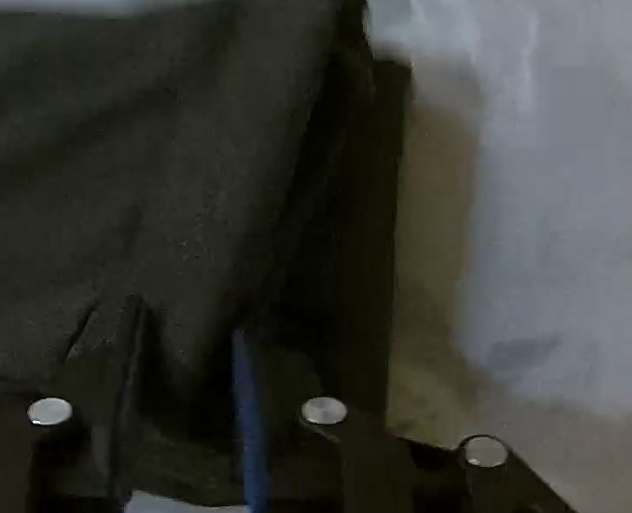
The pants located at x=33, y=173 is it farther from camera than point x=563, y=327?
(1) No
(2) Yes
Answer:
(1) No
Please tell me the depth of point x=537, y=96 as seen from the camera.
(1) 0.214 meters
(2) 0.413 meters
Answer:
(1) 0.214 meters
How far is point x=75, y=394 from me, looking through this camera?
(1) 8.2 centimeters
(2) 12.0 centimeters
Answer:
(1) 8.2 centimeters
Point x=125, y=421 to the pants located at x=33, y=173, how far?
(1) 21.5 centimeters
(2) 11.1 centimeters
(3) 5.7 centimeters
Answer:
(2) 11.1 centimeters
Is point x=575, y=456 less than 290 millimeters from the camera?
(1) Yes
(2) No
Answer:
(1) Yes
